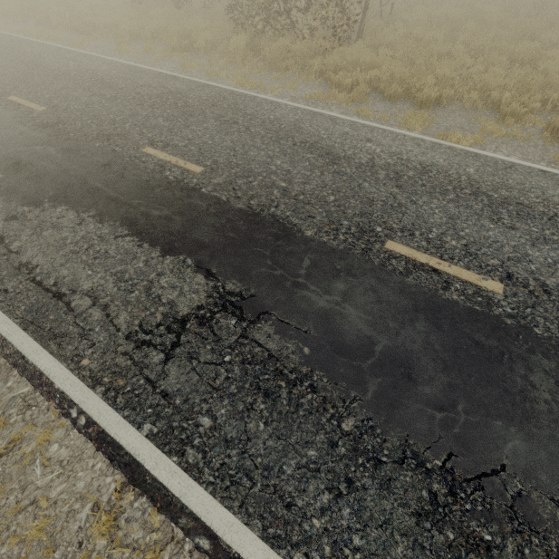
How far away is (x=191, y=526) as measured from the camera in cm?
245

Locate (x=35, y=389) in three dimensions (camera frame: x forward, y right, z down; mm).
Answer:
(3174, -2662, 1195)

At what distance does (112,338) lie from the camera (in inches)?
133

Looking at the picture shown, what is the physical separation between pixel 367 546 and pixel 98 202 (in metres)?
5.58

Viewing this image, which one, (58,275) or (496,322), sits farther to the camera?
(58,275)

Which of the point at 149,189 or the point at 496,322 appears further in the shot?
the point at 149,189

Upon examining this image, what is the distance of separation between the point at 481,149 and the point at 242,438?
7.11 m

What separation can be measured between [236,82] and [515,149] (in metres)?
7.20

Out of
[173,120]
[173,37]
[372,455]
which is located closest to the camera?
[372,455]

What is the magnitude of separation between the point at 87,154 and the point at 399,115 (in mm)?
7052

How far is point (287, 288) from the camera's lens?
3.69m

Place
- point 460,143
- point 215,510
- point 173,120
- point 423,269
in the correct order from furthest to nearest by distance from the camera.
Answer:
point 173,120, point 460,143, point 423,269, point 215,510

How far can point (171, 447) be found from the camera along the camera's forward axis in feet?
8.98

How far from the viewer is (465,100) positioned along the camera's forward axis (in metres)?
7.45

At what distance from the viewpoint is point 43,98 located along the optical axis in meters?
7.29

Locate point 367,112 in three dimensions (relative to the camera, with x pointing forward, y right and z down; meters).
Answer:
(7.10, 2.17, -4.12)

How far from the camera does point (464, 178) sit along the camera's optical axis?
16.9ft

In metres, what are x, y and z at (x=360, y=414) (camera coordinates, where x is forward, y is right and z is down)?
(2.84, 0.78, 1.31)

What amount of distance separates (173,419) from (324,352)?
168 centimetres

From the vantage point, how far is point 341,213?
454cm

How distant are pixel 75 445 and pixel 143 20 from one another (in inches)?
602

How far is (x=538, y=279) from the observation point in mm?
3738

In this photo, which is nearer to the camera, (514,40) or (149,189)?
(149,189)
